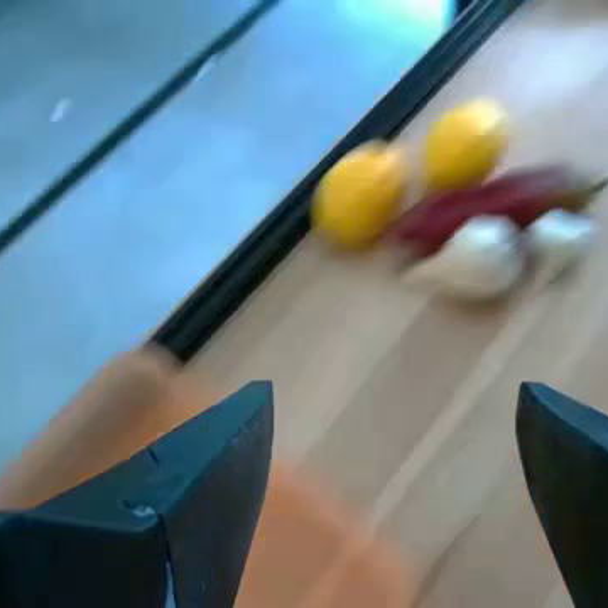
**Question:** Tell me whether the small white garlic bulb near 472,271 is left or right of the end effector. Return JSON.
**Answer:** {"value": "right"}

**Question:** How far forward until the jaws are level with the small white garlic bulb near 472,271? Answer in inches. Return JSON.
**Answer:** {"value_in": 8}

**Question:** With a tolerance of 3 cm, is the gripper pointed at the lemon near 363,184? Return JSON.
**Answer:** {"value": true}

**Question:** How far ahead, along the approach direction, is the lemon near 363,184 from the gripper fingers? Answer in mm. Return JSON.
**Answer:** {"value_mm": 250}

